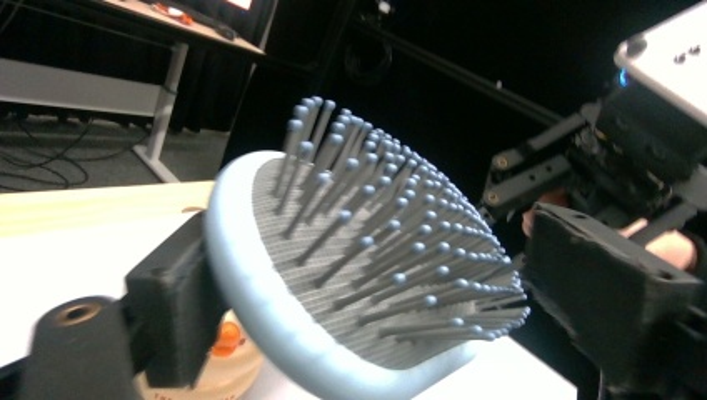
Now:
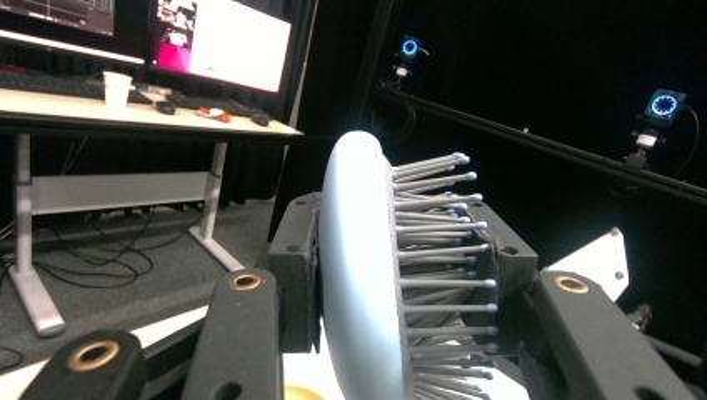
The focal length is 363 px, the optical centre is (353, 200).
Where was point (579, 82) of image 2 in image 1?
[558, 42]
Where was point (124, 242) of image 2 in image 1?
[55, 149]
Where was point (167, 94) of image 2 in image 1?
out of view
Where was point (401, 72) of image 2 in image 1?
[383, 8]
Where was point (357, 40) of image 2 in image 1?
out of view
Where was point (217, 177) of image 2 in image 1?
[171, 93]
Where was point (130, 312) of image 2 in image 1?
hidden
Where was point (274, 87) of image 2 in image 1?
[245, 4]
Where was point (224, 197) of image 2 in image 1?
[176, 118]
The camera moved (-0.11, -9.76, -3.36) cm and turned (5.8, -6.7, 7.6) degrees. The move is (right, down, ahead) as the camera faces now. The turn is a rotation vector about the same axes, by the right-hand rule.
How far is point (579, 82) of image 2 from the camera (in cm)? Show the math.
Match in image 1: (558, 42)
Lens distortion: small
With the camera's turn undone = (558, 42) rotated by (-5.8, 6.7, -7.6) degrees = (586, 46)
Shift in y = 46 - 82 = -36 px
Pixels from centre = 46 - 200 = -154 px
Depth = (focal length × move down - pixels from centre × move ahead) / shift = (363 × (-9.76) - (-154) × (-3.36)) / (-36) = (-3542.88 - 517.44) / (-36) = -4060.32 / (-36) = 112.8 cm
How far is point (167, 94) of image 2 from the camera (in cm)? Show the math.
Match in image 1: out of view, so can't triangulate
Estimated depth ≈ 143.4 cm
